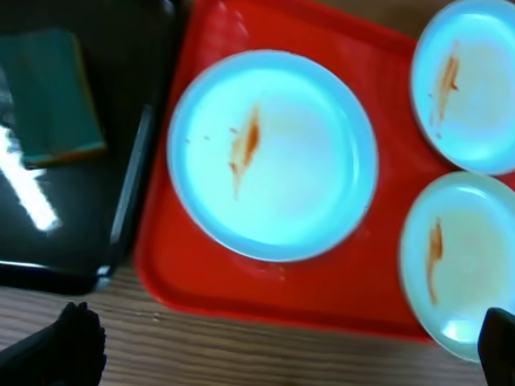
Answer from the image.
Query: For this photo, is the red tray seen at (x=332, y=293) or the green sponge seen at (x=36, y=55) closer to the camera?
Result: The green sponge
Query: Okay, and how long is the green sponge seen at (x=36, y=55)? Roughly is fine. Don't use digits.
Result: Ninety-seven millimetres
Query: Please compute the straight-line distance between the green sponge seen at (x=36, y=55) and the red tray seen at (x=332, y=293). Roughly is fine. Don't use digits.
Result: Three hundred eight millimetres
